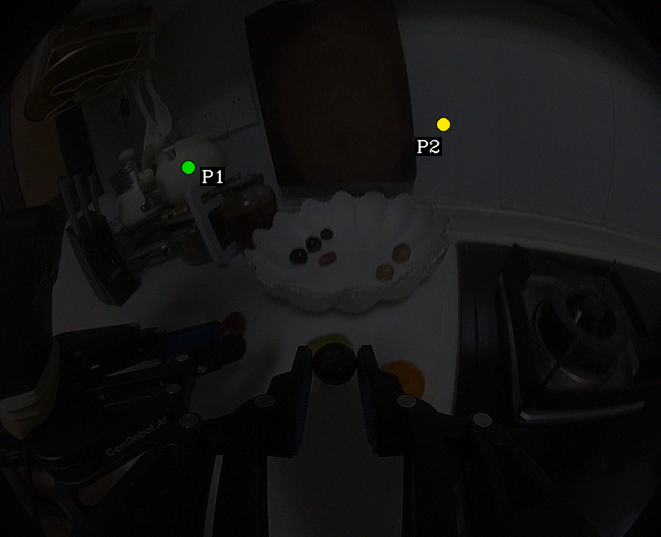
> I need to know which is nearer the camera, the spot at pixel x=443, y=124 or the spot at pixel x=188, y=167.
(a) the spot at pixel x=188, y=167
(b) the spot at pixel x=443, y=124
b
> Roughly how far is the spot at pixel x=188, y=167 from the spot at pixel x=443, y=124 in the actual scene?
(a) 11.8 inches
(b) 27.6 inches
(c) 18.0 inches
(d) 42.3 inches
c
